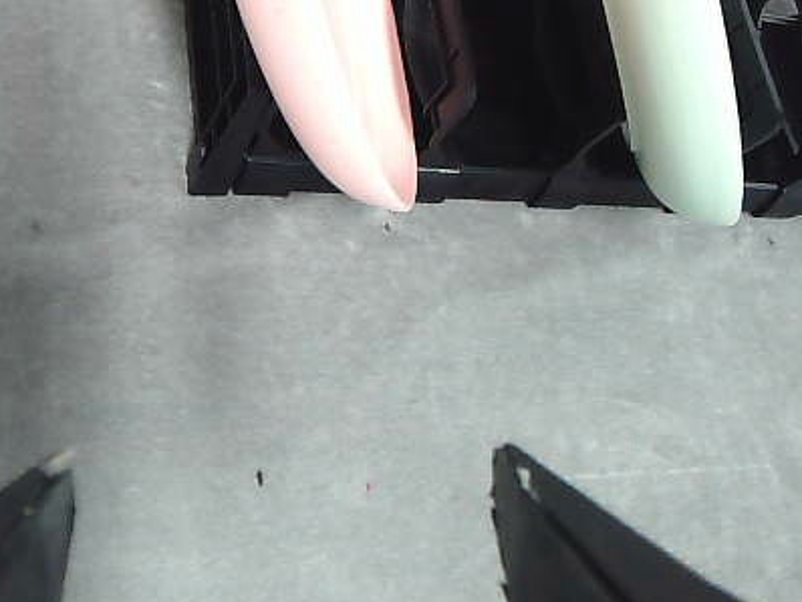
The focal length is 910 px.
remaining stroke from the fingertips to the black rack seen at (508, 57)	12.9 inches
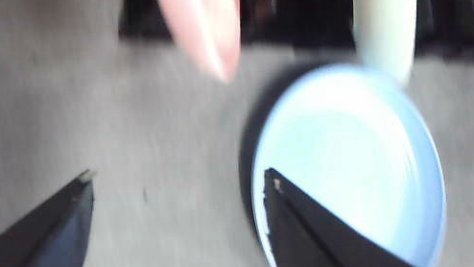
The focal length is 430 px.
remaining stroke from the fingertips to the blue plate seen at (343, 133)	9.7 inches
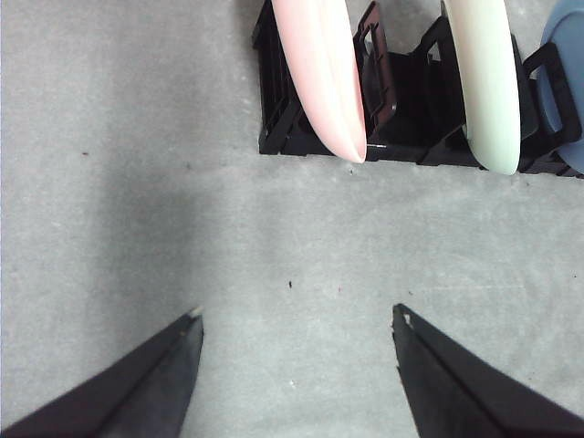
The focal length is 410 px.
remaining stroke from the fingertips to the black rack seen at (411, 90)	12.9 inches
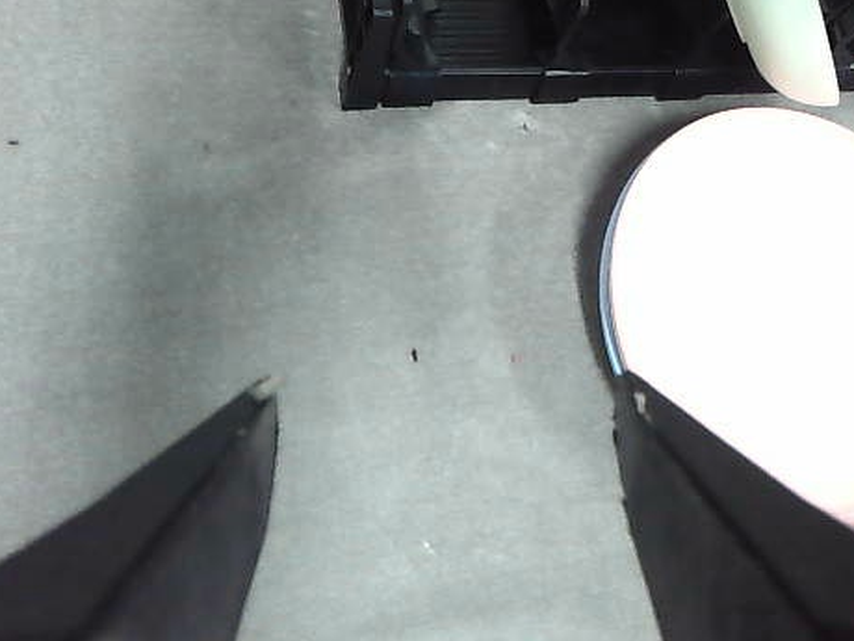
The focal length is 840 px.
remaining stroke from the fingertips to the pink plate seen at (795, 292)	10.2 inches
